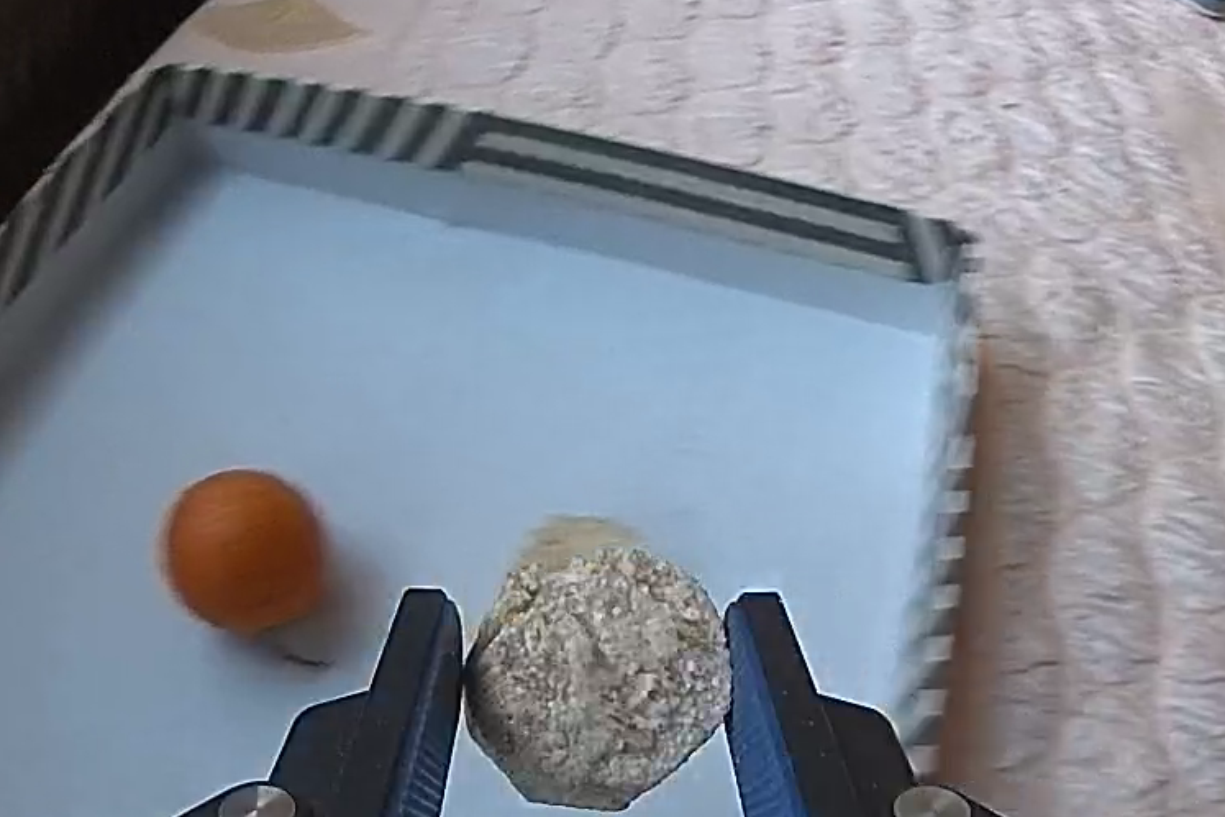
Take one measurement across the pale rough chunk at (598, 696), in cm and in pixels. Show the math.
True size ≈ 3.1 cm
Opposite edges: (598, 547), (598, 807)
Size in the image = 807 − 547 = 260 px
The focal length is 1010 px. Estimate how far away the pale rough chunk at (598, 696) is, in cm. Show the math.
Distance from the camera = focal length × true size ÷ size in the image = 1010 × 3.1 ÷ 260 = 12.0 cm
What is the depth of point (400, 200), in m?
0.271
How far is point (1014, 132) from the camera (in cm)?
31.8
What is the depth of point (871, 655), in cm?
19.4
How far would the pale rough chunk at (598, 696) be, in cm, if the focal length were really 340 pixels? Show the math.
Distance from the camera = focal length × true size ÷ size in the image = 340 × 3.1 ÷ 260 = 4.1 cm
